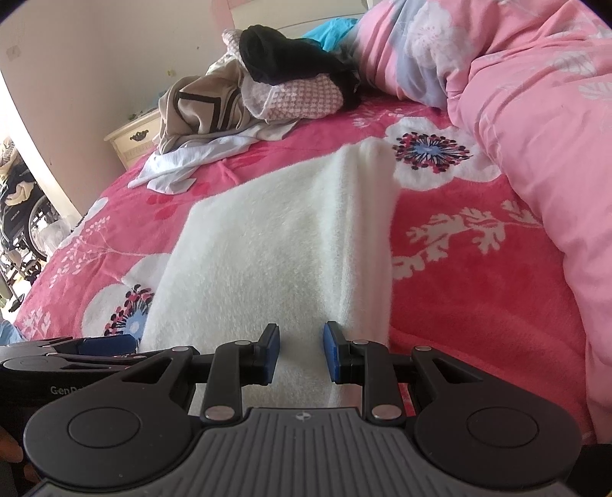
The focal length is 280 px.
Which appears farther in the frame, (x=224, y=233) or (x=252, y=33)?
(x=252, y=33)

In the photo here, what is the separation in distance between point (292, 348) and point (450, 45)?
414 mm

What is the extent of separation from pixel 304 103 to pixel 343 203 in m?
0.407

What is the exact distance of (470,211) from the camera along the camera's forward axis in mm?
255

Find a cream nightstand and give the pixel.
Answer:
[134,139]

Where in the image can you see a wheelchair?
[22,214]

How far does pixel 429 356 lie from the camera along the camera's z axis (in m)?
0.082

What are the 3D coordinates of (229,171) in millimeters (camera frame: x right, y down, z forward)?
(-127, -156, 459)

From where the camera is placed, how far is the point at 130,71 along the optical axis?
1.254m

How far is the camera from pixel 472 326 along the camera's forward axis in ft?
0.586

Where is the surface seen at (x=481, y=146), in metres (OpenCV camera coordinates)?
(0.223, -0.146, 0.289)

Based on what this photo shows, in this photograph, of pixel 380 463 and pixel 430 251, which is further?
pixel 430 251

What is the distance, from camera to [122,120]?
4.511 feet

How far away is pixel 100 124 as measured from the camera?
4.083 feet

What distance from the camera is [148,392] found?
5.7 cm

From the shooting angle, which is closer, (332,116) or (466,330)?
(466,330)

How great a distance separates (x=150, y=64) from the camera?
1226mm

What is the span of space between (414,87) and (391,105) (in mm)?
107

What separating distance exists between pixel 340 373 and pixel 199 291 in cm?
14.7
